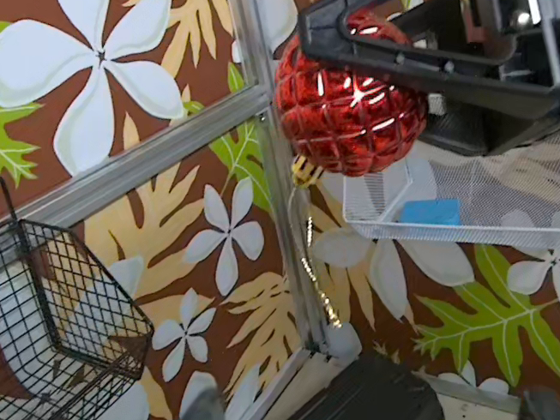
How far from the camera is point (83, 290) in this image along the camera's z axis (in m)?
0.653

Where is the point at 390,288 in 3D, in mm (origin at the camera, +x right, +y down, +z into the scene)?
(168, 103, 864)

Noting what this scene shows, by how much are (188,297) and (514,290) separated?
0.411 meters

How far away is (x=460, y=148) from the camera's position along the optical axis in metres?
0.226

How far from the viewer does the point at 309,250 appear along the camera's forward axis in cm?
92.9

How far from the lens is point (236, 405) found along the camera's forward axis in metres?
0.874

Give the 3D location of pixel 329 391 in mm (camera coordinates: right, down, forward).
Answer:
(69, 201, 756)

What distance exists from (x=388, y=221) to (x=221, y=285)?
291 mm

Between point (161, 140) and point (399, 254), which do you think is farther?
point (399, 254)

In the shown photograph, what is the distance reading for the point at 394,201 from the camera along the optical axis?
2.294 feet

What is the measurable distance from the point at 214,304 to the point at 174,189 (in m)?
0.165

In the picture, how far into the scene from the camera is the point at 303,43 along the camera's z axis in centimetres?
17.3

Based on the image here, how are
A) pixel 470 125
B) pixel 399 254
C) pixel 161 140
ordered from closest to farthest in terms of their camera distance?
pixel 470 125 < pixel 161 140 < pixel 399 254

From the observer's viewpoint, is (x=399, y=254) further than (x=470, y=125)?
Yes

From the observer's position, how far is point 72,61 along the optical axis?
0.600 meters

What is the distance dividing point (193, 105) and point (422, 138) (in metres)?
0.540

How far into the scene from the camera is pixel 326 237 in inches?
35.30

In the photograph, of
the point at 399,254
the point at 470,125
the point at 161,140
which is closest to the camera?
the point at 470,125

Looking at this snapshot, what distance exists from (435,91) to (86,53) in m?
0.518

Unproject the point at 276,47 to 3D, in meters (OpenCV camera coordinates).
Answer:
(-0.002, -0.213, 0.788)

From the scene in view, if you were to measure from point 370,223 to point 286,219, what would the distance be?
27.1 centimetres

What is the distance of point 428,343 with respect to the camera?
87.0cm
